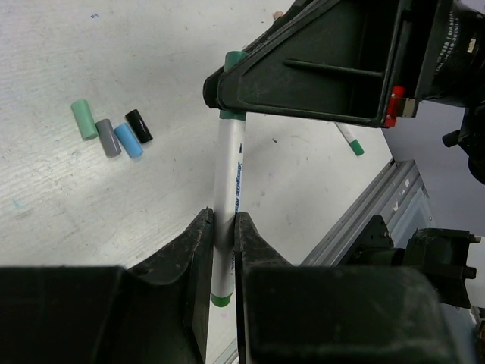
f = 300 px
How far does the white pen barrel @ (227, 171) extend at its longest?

0.094 m.

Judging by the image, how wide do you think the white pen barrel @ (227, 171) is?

0.012 m.

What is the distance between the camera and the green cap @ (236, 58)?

0.131 m.

